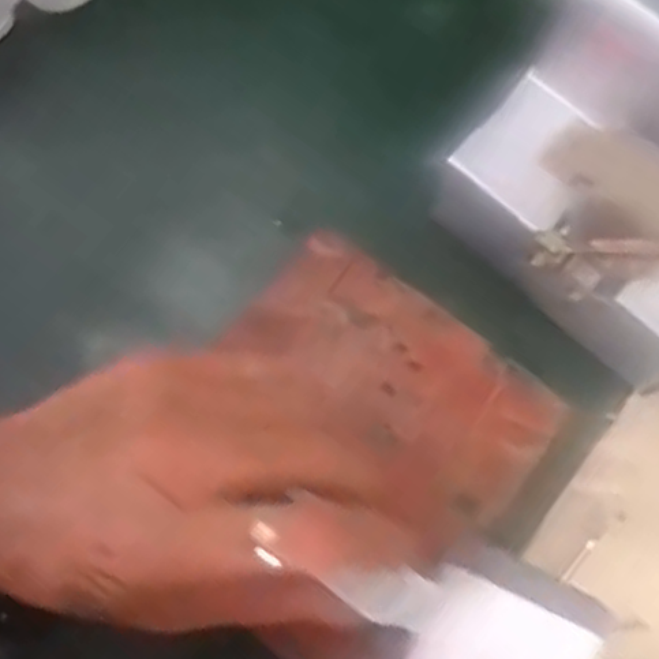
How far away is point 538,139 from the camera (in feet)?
1.255

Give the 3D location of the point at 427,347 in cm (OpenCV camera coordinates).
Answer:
(4.0, 0.6, 39.9)

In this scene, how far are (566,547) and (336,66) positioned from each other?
265 millimetres

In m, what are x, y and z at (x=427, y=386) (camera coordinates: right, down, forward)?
(0.039, 0.022, 0.398)

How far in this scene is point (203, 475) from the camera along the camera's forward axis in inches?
11.87

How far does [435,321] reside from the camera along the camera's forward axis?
0.401 meters

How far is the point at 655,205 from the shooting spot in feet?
1.205

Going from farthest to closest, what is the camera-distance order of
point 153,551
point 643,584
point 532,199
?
point 643,584 → point 532,199 → point 153,551

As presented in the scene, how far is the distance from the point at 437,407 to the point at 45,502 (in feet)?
0.513

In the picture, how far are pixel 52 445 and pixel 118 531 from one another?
46mm

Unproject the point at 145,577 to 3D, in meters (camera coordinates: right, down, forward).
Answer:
(-0.056, 0.074, 0.307)

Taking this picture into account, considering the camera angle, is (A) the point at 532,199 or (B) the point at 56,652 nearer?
(A) the point at 532,199

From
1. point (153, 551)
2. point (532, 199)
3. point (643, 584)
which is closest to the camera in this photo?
point (153, 551)

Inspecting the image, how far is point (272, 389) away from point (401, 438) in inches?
2.95

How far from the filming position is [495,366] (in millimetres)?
400

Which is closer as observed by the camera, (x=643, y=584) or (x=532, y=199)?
(x=532, y=199)

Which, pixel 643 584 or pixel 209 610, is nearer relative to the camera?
pixel 209 610

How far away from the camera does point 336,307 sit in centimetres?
40.1

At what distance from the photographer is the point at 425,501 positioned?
38.5 centimetres

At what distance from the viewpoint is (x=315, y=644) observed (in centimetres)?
36.3

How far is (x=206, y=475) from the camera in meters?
0.302

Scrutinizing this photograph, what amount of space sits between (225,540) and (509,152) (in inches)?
7.40

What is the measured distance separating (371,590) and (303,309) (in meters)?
0.117
